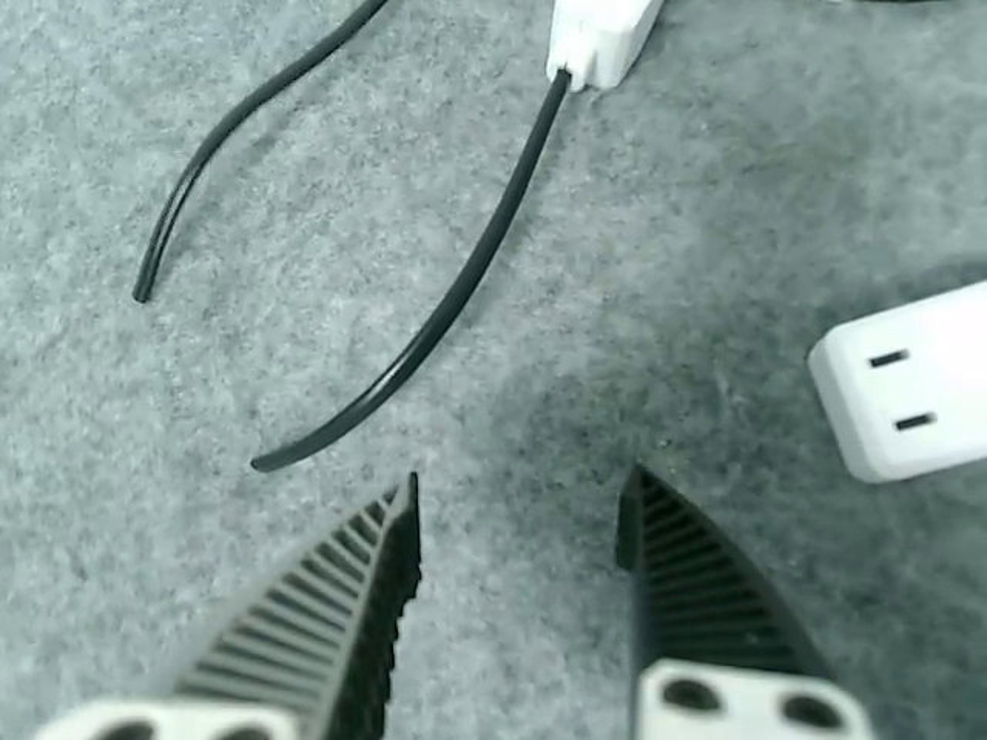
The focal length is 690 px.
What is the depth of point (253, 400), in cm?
17.5
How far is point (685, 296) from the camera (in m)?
0.156
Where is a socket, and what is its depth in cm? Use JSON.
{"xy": [912, 398], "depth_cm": 12.5}
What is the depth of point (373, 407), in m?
0.162
